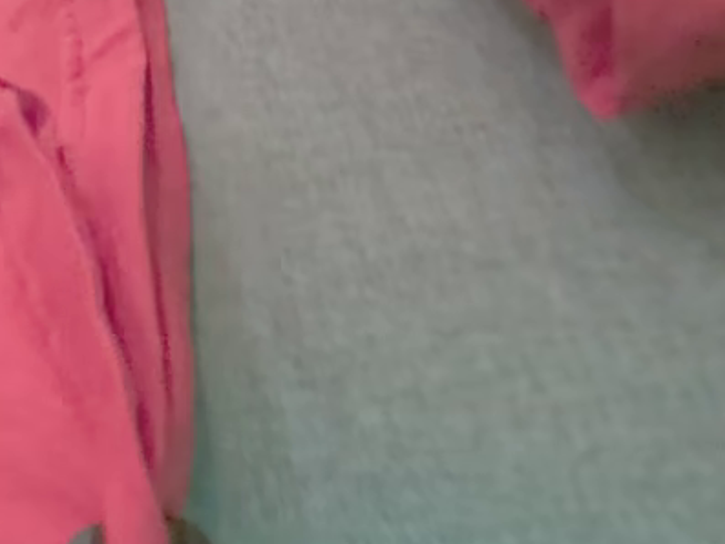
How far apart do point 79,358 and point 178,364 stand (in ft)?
0.045

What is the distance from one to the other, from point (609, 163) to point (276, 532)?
0.081m

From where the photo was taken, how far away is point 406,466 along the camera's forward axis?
0.403ft

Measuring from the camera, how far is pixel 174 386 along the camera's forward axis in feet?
0.398

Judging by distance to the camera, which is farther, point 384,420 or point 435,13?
point 435,13

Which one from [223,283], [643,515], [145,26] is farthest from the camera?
[145,26]

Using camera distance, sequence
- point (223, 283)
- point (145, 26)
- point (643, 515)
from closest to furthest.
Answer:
point (643, 515), point (223, 283), point (145, 26)

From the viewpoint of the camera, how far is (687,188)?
15.7 cm

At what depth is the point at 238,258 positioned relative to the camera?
0.144 meters

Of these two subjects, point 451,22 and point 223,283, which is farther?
point 451,22

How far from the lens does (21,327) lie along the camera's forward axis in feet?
0.414

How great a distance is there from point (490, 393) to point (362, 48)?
2.99 inches

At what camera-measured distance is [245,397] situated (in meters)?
0.128

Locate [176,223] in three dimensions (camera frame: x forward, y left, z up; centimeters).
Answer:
(14.5, 2.9, 0.8)

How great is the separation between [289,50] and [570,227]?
0.204 feet

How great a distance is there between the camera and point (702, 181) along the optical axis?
158 mm

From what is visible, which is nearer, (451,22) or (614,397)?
(614,397)

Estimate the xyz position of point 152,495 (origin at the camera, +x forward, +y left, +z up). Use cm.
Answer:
(10.0, 2.3, -2.5)

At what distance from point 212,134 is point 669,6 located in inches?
2.74

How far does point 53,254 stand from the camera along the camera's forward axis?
0.425 feet

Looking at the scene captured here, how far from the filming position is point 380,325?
0.451 feet

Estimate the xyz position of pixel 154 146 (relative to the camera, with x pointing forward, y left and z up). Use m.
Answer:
(0.153, 0.034, 0.021)

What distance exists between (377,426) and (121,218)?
0.050 meters
